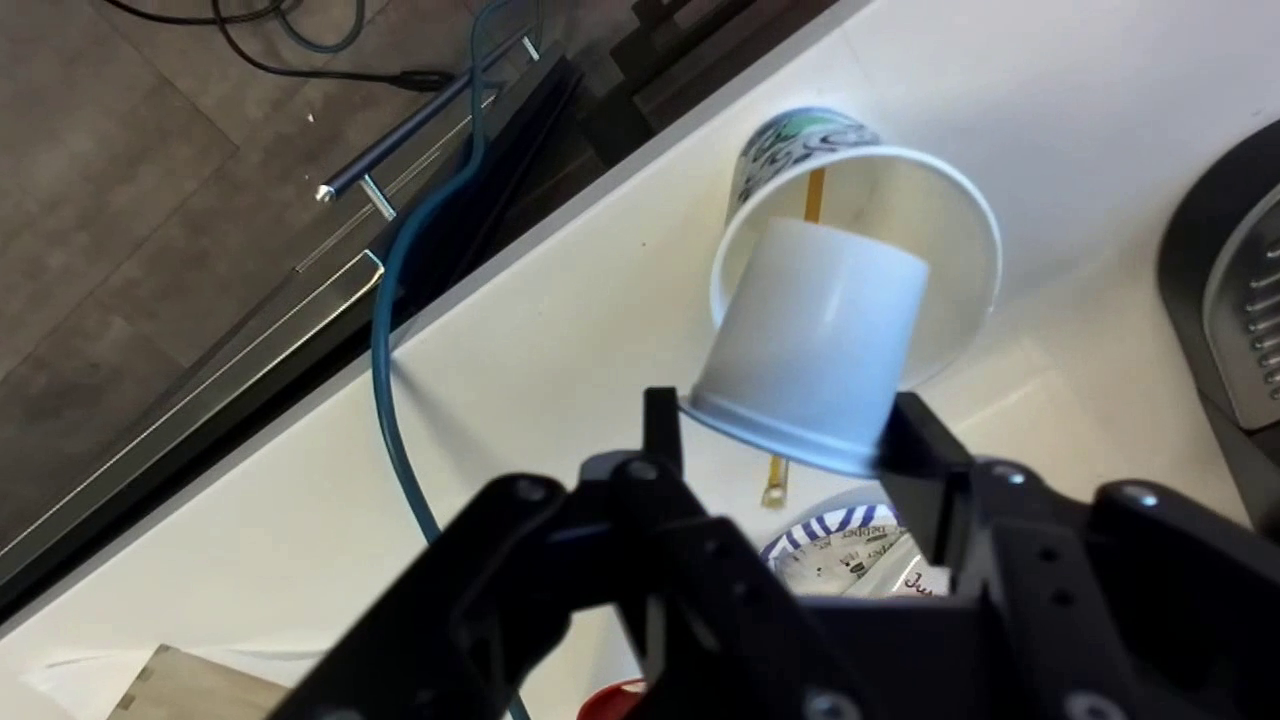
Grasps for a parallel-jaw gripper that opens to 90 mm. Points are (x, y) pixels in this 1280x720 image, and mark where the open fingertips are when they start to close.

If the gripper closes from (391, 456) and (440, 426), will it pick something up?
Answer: Yes

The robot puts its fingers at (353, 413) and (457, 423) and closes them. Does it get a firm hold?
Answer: Yes

